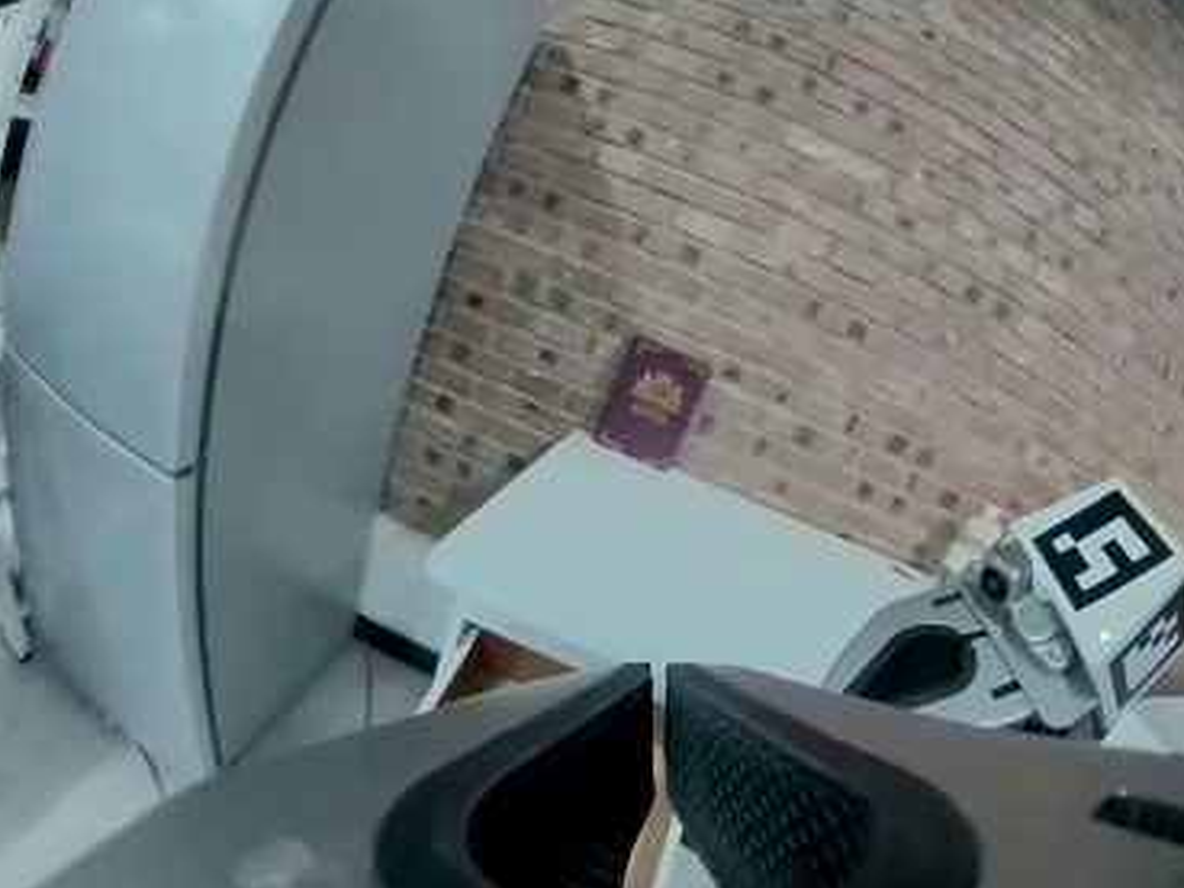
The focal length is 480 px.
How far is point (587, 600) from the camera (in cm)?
46.3
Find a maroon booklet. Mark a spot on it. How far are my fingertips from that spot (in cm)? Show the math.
Where the fingertips would meet: at (678, 652), depth ≈ 11.0 cm
Maroon booklet: at (654, 394), depth ≈ 90.0 cm
Forward = object depth − fingertip depth = 90.0 − 11.0 = 79.0 cm
Right of the fingertips ≈ 0.9 cm
Down from the fingertips ≈ -11.8 cm
Straight-line distance = √(forward² + right² + down²) = √(79.0² + 0.9² + (-11.8)²) = 79.9 cm
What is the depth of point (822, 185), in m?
0.84
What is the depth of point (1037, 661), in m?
0.18
